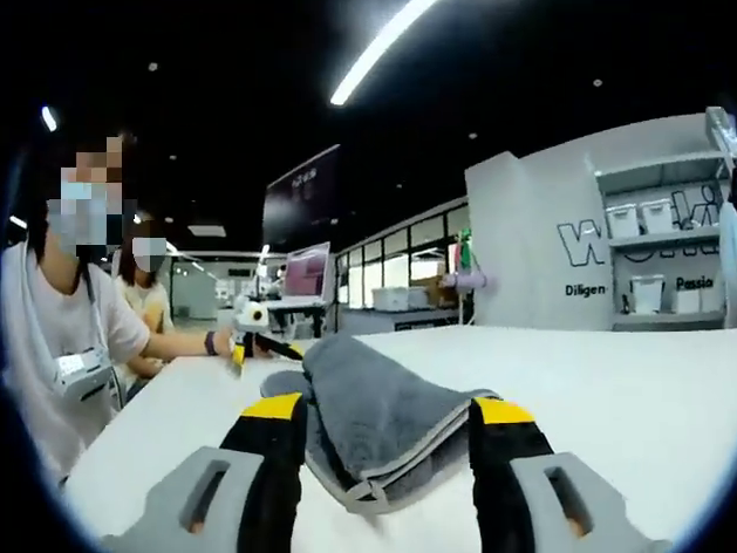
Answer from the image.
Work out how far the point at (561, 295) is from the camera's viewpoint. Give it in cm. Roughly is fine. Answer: 197 centimeters
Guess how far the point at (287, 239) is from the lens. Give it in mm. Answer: 1115 millimeters
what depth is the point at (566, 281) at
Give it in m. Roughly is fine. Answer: 1.94 meters
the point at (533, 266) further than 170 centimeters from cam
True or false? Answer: True
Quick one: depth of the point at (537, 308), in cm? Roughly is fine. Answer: 220 centimeters
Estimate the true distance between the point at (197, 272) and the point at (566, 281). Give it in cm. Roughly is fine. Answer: 696 centimeters
